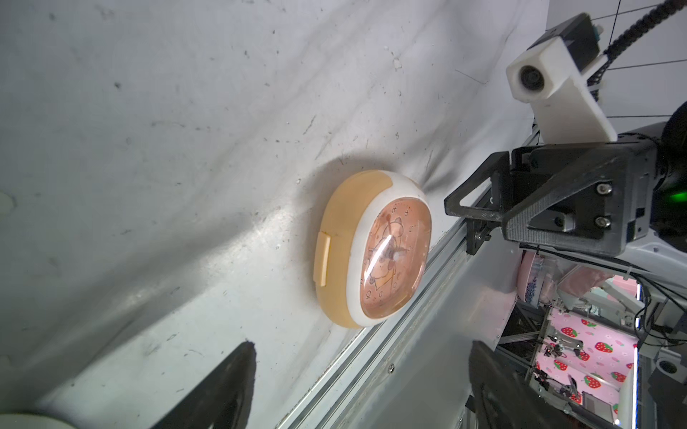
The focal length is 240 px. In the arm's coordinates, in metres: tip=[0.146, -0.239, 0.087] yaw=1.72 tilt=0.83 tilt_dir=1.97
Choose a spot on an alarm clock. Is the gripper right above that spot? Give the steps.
Alarm clock: pixel (375, 228)
Spot straight below the gripper: (268, 282)
Gap right in the picture ≈ 0.053 m
Gap up in the picture ≈ 0.027 m
Picture right, in the arm's axes = (cos(yaw), sin(yaw)) = (cos(1.72), sin(1.72)) = (-0.149, 0.989)
Picture up, in the arm's axes = (-sin(yaw), cos(yaw)) = (-0.989, -0.149)
Move = gap right * picture right + gap up * picture up = 0.053 * (-0.149, 0.989) + 0.027 * (-0.989, -0.149) = (-0.035, 0.048) m
Target = tip + move = (0.146, -0.239) + (-0.035, 0.048) = (0.111, -0.191) m
Distance to move = sqrt((-0.035)^2 + 0.048^2) = 0.059 m
Lined up (within 0.02 m)? 0.059 >= 0.02, so no
